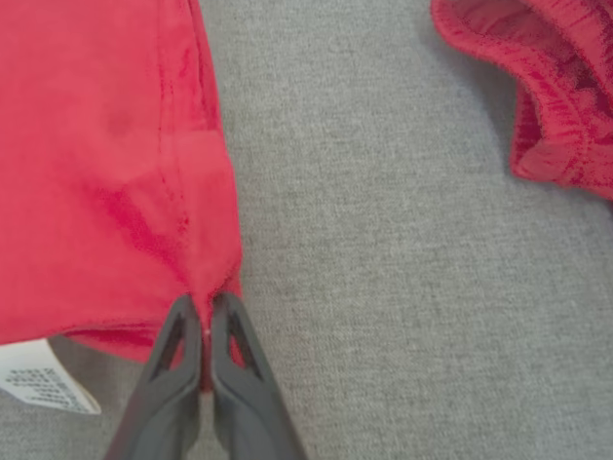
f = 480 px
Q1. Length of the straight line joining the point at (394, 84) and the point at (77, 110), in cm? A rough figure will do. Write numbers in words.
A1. thirteen centimetres

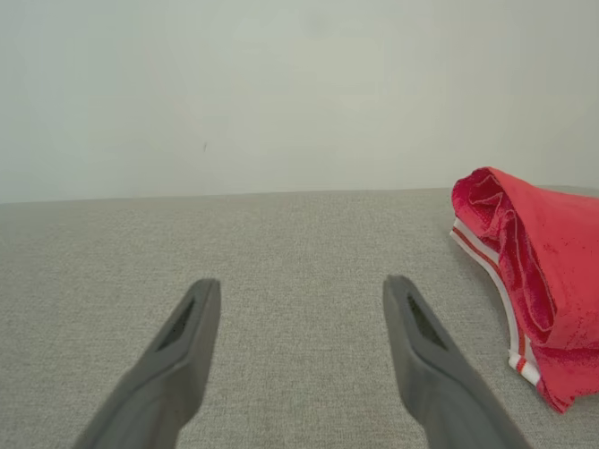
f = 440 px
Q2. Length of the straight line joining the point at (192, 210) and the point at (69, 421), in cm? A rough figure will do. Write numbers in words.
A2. twenty-five centimetres

